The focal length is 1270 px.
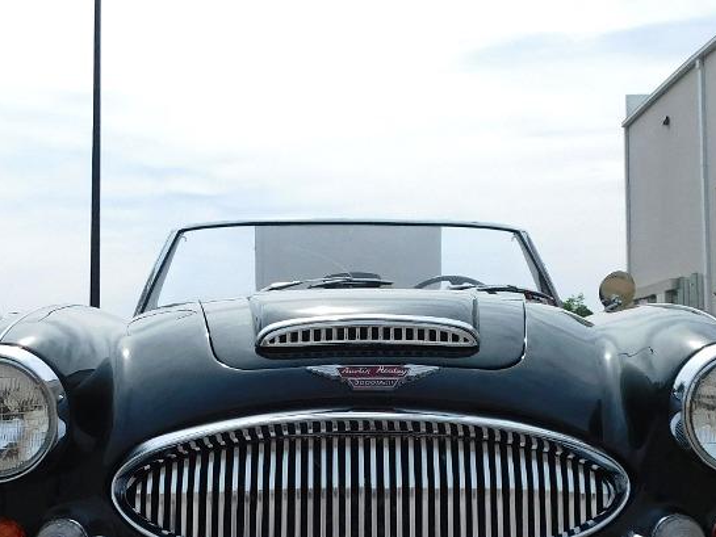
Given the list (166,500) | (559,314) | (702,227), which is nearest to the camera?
(166,500)

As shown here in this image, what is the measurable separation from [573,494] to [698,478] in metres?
0.25

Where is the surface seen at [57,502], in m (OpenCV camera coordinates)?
(-0.56, 0.44, 2.35)

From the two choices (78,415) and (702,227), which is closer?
(78,415)

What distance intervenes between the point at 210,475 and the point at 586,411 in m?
0.73

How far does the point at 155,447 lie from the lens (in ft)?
7.71

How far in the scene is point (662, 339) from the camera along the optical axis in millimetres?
2631

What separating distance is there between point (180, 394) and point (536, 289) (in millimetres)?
1706

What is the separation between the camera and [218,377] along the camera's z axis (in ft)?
8.14

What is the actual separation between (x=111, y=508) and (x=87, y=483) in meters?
0.07

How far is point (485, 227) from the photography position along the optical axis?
4.26 m

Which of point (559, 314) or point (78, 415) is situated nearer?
point (78, 415)

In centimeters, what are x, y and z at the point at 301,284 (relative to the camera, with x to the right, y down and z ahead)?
(-17, 5, 393)

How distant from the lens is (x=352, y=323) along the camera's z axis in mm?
2572

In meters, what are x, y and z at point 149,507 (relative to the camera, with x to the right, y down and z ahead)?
(-0.38, 0.44, 2.32)

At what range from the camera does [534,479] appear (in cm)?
235

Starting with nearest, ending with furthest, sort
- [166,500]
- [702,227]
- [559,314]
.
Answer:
[166,500], [559,314], [702,227]

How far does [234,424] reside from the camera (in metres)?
2.36

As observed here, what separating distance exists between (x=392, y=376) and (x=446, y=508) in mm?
284

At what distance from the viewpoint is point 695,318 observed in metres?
2.77

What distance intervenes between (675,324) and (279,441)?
91cm

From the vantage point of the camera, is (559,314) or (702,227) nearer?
(559,314)

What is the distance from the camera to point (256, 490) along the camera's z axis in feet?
7.61
